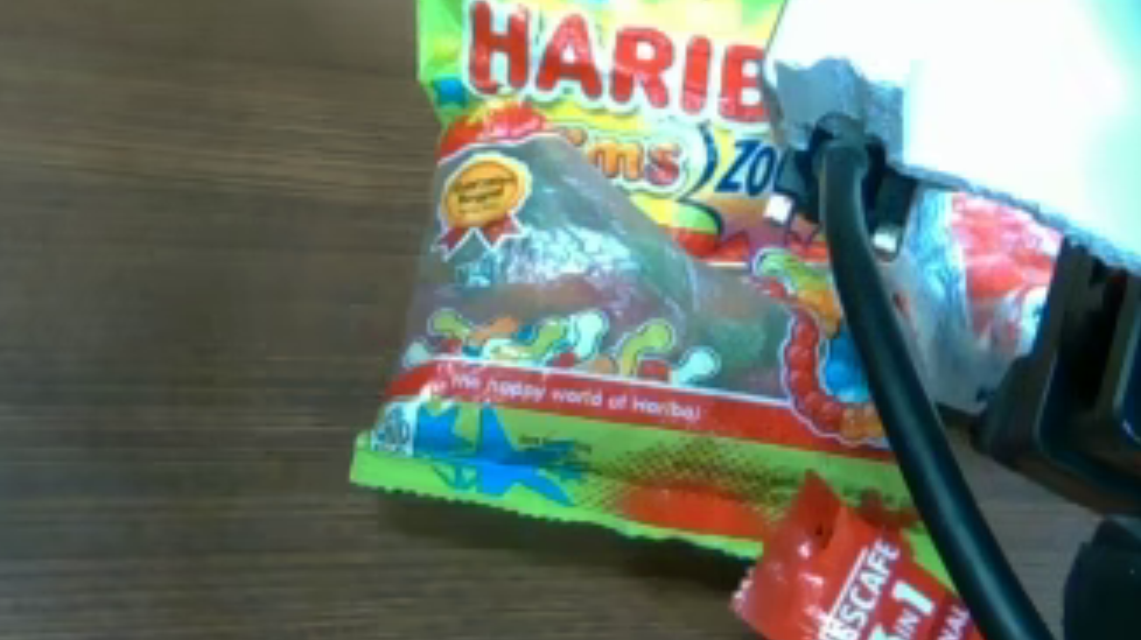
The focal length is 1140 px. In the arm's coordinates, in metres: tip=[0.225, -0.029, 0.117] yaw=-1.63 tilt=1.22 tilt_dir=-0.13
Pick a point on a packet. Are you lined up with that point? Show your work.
Packet: at (845, 599)
Where the gripper would land if lowered vertically: below the picture
Error right in the picture ≈ 0.093 m
Error up in the picture ≈ 0.053 m
Picture right, in the arm's axes = (cos(yaw), sin(yaw)) = (cos(-1.63), sin(-1.63)) = (-0.059, -0.998)
Picture up, in the arm's axes = (-sin(yaw), cos(yaw)) = (0.998, -0.059)
Move = error right × picture right + error up × picture up = 0.093 × (-0.059, -0.998) + 0.053 × (0.998, -0.059) = (0.047, -0.096) m
New position = tip + move = (0.225, -0.029) + (0.047, -0.096) = (0.272, -0.125) m
Distance to move = √(0.047² + (-0.096)²) = 0.107 m
Lined up (within 0.02 m)? 0.107 ≥ 0.02, so no
